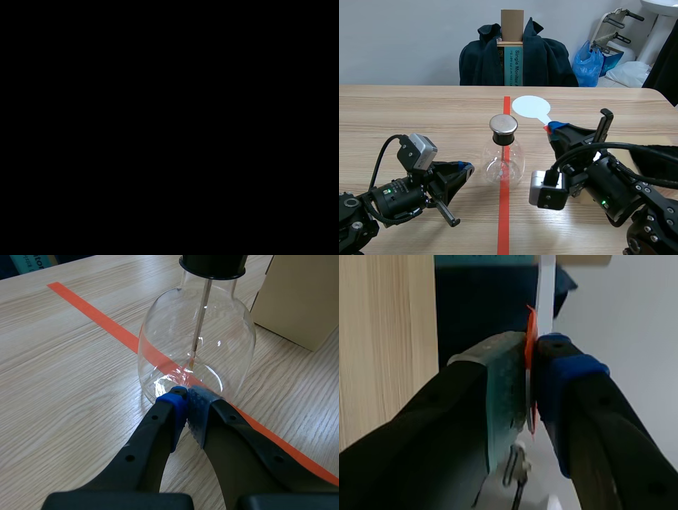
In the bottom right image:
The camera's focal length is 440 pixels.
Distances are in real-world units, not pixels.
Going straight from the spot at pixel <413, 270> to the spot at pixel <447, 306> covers 11.9 centimeters.
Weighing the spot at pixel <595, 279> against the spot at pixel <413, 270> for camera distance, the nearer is the spot at pixel <413, 270>.
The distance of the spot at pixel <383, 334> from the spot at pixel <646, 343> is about 121.8 centimeters.
